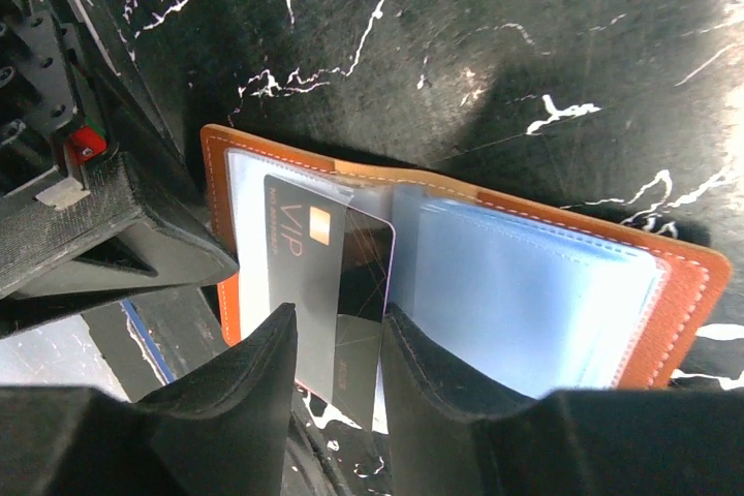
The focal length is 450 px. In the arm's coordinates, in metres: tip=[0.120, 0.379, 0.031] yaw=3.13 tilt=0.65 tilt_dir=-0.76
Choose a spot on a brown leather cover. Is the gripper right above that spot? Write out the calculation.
Brown leather cover: pixel (699, 266)
Spot straight below the gripper: (346, 300)
Gap right in the image ~ 0.091 m
Gap up in the image ~ 0.034 m
Image right, in the arm's axes = (cos(yaw), sin(yaw)) = (cos(3.13), sin(3.13)) = (-1.000, 0.012)
Image up, in the arm's axes = (-sin(yaw), cos(yaw)) = (-0.012, -1.000)
Move = gap right * image right + gap up * image up = 0.091 * (-1.000, 0.012) + 0.034 * (-0.012, -1.000) = (-0.091, -0.033) m
New position = tip + move = (0.120, 0.379) + (-0.091, -0.033) = (0.029, 0.346) m
Distance to move = sqrt((-0.091)**2 + (-0.033)**2) = 0.097 m
Lined up (within 0.02 m)? 0.097 >= 0.02, so no
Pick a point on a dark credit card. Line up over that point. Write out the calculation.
Dark credit card: pixel (328, 242)
Spot straight below the gripper: (346, 300)
Gap right in the image ~ -0.007 m
Gap up in the image ~ 0.020 m
Image right, in the arm's axes = (cos(yaw), sin(yaw)) = (cos(3.13), sin(3.13)) = (-1.000, 0.012)
Image up, in the arm's axes = (-sin(yaw), cos(yaw)) = (-0.012, -1.000)
Move = gap right * image right + gap up * image up = -0.007 * (-1.000, 0.012) + 0.020 * (-0.012, -1.000) = (0.007, -0.020) m
New position = tip + move = (0.120, 0.379) + (0.007, -0.020) = (0.127, 0.359) m
Distance to move = sqrt(0.007**2 + (-0.020)**2) = 0.021 m
Lined up before moving (within 0.02 m)? 0.021 >= 0.02, so no
